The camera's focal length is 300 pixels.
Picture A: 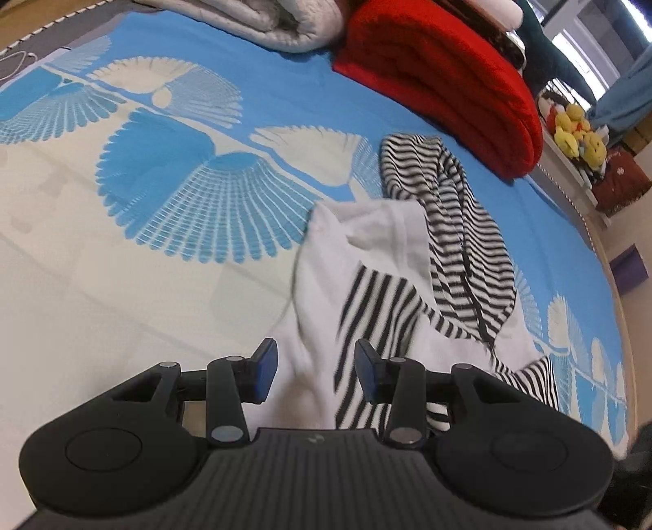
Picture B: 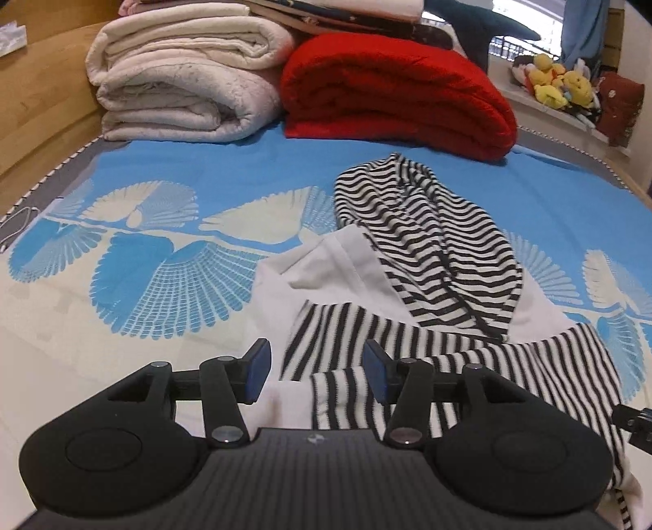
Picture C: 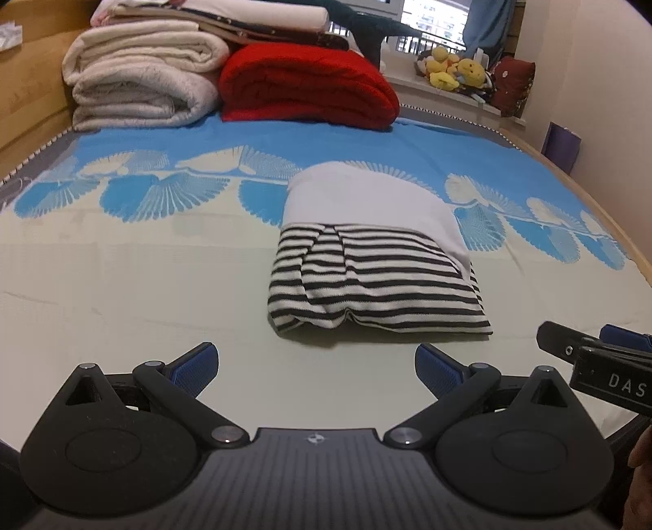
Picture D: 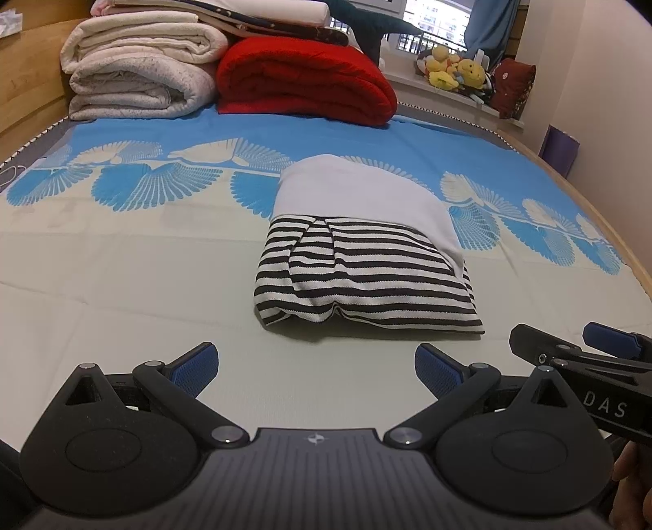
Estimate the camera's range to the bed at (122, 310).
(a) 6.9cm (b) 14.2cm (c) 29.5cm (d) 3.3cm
c

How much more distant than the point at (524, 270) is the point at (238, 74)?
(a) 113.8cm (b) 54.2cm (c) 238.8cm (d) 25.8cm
d

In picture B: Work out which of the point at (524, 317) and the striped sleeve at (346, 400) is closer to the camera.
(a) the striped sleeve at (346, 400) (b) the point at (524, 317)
a

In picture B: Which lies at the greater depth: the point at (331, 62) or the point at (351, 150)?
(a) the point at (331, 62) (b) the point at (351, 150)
b

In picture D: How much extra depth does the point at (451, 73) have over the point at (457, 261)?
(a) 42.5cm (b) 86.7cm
b

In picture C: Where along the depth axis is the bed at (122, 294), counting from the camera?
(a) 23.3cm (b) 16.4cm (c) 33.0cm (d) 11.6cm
c

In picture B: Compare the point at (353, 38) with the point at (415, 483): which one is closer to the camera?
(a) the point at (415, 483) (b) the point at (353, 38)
a

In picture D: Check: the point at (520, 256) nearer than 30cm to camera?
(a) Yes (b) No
b

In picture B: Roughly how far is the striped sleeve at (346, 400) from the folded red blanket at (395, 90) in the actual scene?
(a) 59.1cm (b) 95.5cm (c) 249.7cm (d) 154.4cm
a

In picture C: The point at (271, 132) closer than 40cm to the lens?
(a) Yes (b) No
b

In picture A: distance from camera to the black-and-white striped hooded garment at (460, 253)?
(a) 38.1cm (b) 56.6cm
a

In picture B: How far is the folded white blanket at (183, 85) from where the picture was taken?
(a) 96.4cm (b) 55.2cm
b

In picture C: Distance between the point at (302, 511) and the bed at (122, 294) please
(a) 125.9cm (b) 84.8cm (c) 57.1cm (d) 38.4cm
d

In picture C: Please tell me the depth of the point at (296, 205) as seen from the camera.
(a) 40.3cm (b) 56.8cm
a

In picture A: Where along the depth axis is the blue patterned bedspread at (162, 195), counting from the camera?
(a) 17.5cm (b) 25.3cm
b

